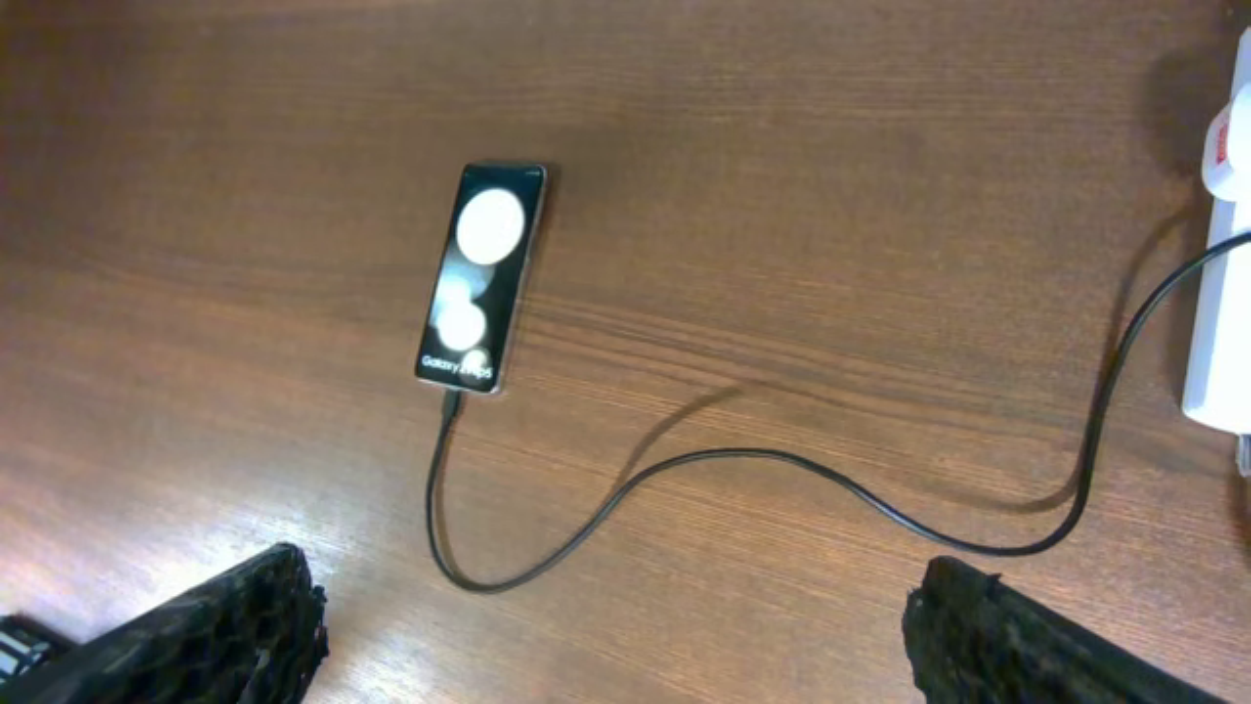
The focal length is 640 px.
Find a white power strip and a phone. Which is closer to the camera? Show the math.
White power strip: pixel (1218, 374), depth ≈ 28.6 cm
Phone: pixel (497, 208), depth ≈ 45.8 cm
Compare the depths: 28.6 < 45.8
Closer: white power strip
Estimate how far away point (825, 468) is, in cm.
35.6
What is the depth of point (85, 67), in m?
0.69
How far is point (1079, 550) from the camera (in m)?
0.31
